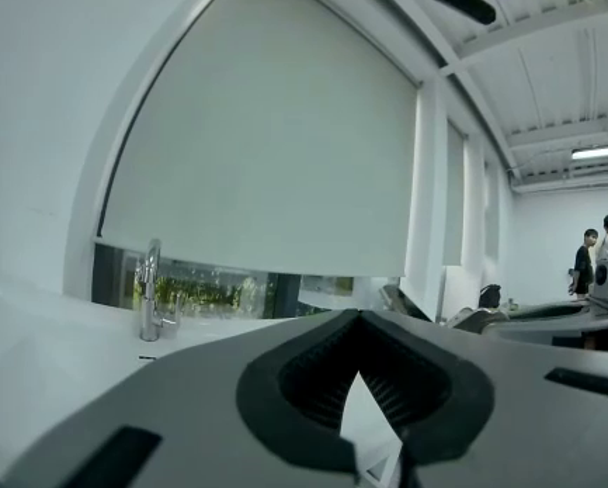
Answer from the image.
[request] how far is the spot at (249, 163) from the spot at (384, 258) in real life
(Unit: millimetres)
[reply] 898 millimetres
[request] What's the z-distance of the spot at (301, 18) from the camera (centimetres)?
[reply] 79.2 centimetres
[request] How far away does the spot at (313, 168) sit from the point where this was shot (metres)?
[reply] 0.941 metres
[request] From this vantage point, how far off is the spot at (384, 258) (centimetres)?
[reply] 121.2 centimetres
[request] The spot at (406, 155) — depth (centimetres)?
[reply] 126.8 centimetres
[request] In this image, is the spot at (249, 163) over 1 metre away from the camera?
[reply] No
